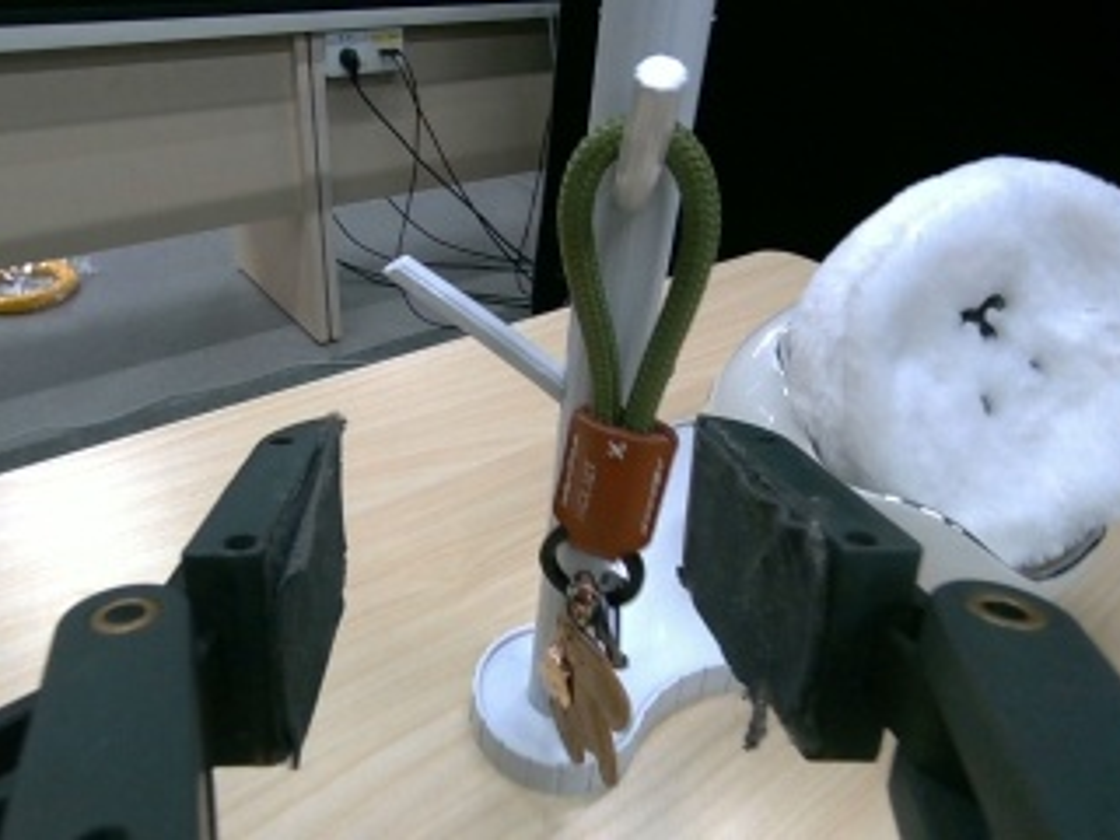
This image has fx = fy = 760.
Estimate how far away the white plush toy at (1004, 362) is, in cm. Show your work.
True size ≈ 12.6 cm
Opposite edges: (887, 203), (1117, 516)
Size in pixels = sqrt((1117 - 887)^2 + (516 - 203)^2) = 388 px
Distance = focal length * true size / size in pixels = 760 * 12.6 / 388 = 24.7 cm
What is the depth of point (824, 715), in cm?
7.4
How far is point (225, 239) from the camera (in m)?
2.24
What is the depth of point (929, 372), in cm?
23.5
